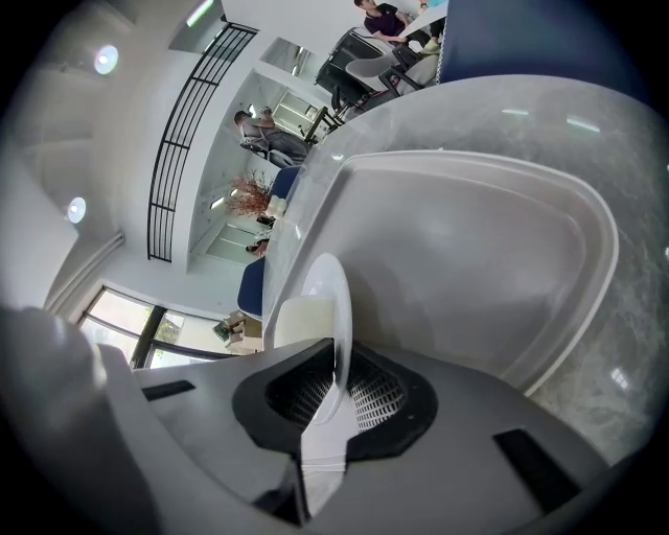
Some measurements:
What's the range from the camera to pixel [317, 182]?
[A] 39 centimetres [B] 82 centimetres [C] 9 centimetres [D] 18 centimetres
[A] 39 centimetres
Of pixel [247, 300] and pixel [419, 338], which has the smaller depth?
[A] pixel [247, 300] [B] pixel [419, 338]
[B] pixel [419, 338]
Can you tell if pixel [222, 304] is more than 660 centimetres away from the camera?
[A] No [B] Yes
[A] No
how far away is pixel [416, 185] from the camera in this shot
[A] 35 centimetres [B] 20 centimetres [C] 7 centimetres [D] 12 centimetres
[D] 12 centimetres
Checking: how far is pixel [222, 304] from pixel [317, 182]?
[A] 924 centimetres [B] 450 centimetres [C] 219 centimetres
[B] 450 centimetres
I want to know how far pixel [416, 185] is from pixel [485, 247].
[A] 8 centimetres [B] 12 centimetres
[A] 8 centimetres
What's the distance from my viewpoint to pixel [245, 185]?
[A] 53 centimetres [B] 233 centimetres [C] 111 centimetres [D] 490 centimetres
[A] 53 centimetres
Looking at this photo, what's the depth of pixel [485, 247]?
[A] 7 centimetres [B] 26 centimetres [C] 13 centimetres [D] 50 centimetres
[A] 7 centimetres
